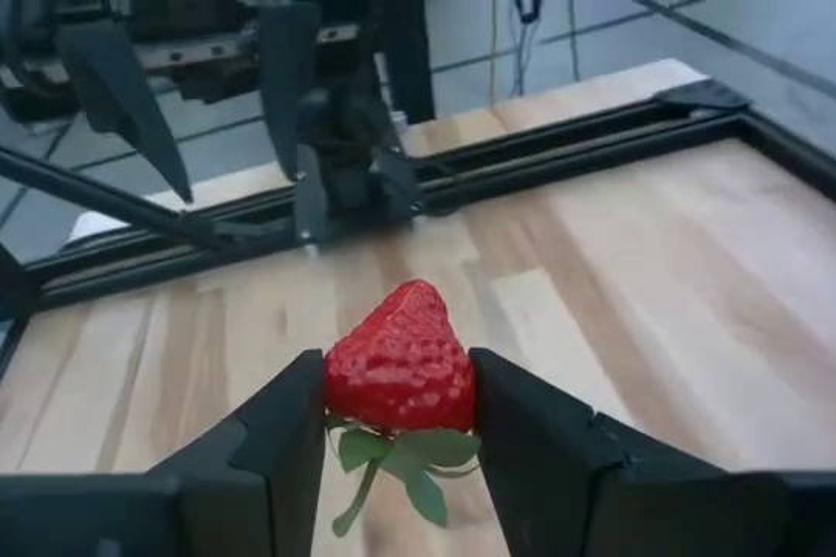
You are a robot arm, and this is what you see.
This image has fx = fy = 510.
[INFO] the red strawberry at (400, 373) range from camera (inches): 3.5
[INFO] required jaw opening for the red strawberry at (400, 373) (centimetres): 2.7
